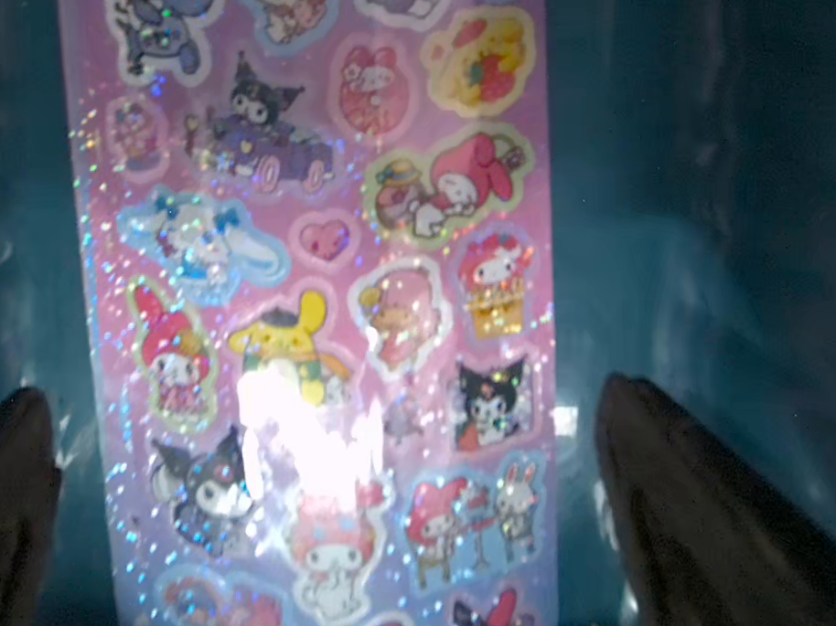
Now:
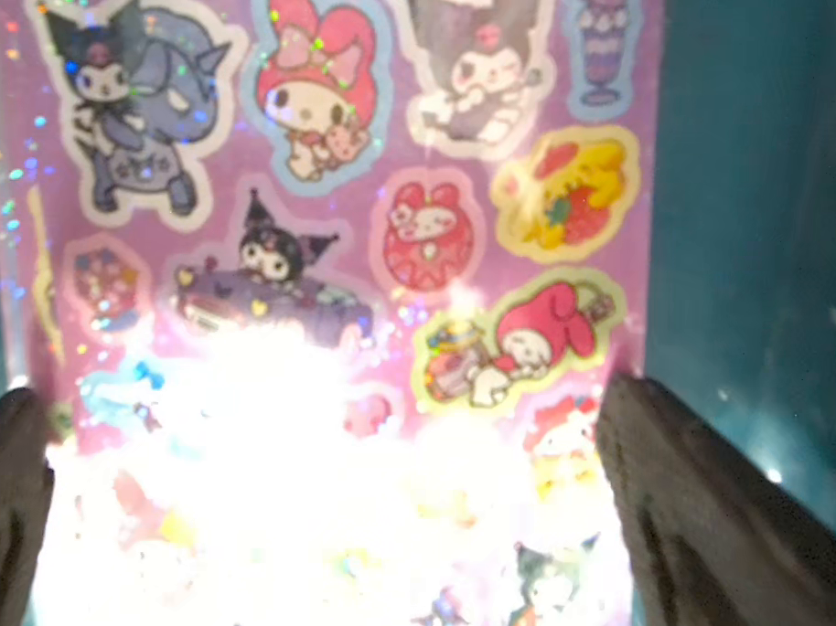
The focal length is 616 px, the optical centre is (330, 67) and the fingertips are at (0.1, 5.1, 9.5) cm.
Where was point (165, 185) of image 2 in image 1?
[177, 51]
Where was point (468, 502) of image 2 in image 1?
[416, 320]
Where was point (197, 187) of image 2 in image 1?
[200, 51]
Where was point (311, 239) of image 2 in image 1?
[284, 91]
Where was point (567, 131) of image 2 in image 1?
[477, 9]
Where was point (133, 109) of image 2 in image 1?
out of view
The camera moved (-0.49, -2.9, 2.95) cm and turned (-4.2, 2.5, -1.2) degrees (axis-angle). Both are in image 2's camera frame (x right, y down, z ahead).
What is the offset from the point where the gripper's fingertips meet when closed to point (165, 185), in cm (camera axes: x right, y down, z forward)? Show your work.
Match in image 1: (177, 51)
Lens distortion: small
Without the rotation = (177, 51) rotated by (4.2, -2.5, 1.2) degrees = (148, 2)
Shift in y = 2 - 185 = -183 px
Pixels from centre = 2 - 67 = -65 px
Depth = (focal length * move down - pixels from centre * move ahead) / shift = (616 * (-2.9) - (-65) * 2.95) / (-183) = (-1786.4 - (-191.75)) / (-183) = -1594.65 / (-183) = 8.7 cm
Right of the camera = (x - centre x) * depth / focal length = (165 - 330) * 8.7 / 616 = -2.3 cm
Down from the camera = (y - centre y) * depth / focal length = (185 - 67) * 8.7 / 616 = 1.7 cm
From the fingertips = (right, down, depth) - fingertips = (-2.3, 1.7, 8.7) - (0.1, 5.1, 9.5) = (-2.4, -3.4, -0.8) cm
Is that point where the fingertips would close? no
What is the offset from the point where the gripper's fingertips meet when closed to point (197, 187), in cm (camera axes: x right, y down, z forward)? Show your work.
Match in image 1: (200, 51)
Lens distortion: small
Without the rotation = (200, 51) rotated by (4.2, -2.5, 1.2) degrees = (172, 2)
Shift in y = 2 - 187 = -185 px
Pixels from centre = 2 - 67 = -65 px
Depth = (focal length * move down - pixels from centre * move ahead) / shift = (616 * (-2.9) - (-65) * 2.95) / (-185) = (-1786.4 - (-191.75)) / (-185) = -1594.65 / (-185) = 8.6 cm
Right of the camera = (x - centre x) * depth / focal length = (197 - 330) * 8.6 / 616 = -1.9 cm
Down from the camera = (y - centre y) * depth / focal length = (187 - 67) * 8.6 / 616 = 1.7 cm
From the fingertips = (right, down, depth) - fingertips = (-1.9, 1.7, 8.6) - (0.1, 5.1, 9.5) = (-2.0, -3.4, -0.9) cm
Is that point where the fingertips would close? no
